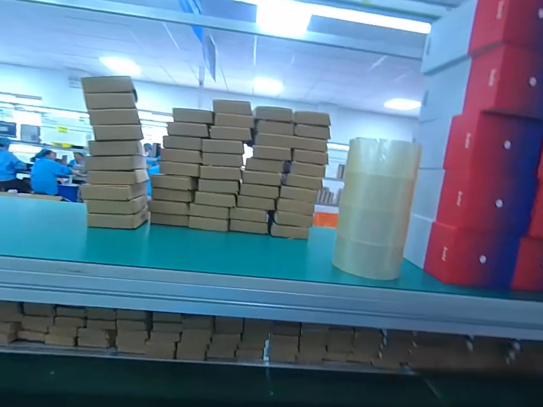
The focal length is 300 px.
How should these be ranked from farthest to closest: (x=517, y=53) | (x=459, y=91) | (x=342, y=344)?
1. (x=342, y=344)
2. (x=459, y=91)
3. (x=517, y=53)

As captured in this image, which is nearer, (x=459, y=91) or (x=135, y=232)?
(x=459, y=91)

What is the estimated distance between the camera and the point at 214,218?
61.3 cm

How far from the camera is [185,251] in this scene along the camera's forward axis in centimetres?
62.1

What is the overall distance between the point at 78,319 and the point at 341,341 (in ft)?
2.454

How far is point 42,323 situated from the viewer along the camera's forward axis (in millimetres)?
811

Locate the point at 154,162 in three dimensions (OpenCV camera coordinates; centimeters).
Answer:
(-22.9, -8.1, 58.5)

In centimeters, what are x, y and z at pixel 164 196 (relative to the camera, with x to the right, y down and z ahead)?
(-21.0, -1.3, 58.6)

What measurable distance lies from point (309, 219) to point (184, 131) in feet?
1.024

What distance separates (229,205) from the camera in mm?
610

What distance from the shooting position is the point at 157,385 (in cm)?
76.7

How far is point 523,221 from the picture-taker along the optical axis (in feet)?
1.465

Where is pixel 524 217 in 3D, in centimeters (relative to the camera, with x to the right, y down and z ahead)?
(37.8, 2.0, 44.4)

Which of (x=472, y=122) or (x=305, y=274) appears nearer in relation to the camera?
(x=472, y=122)

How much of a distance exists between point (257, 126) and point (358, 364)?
2.569 ft

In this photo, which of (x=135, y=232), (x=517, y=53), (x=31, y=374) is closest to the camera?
(x=517, y=53)

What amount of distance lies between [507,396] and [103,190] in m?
1.227

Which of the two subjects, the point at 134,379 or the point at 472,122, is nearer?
the point at 472,122

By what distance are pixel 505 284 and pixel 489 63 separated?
0.334m

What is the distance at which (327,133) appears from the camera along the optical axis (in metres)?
0.651

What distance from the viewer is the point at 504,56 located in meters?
0.421

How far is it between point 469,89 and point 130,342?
37.57 inches

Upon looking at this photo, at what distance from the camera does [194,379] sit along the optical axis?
0.802 m
